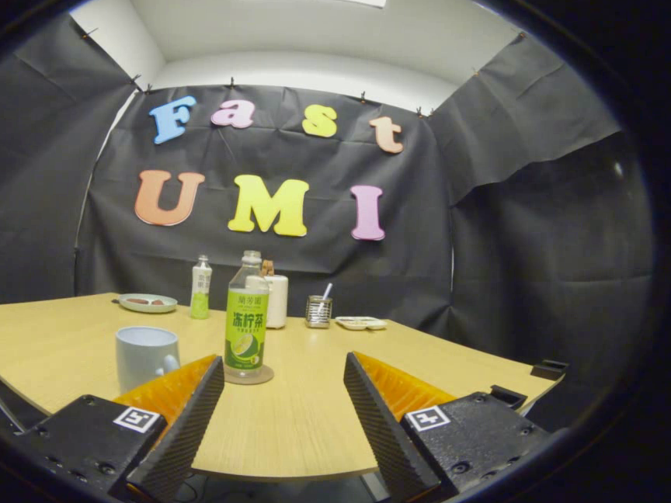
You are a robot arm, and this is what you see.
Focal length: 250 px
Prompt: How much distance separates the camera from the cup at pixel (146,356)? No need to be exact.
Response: It's 16 centimeters away.

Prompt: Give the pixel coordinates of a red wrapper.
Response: I can't tell, because I don't see any red wrapper.

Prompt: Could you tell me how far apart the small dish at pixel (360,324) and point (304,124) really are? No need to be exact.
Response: I get 107 centimeters.

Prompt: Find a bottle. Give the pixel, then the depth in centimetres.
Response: (248,319), 31 centimeters

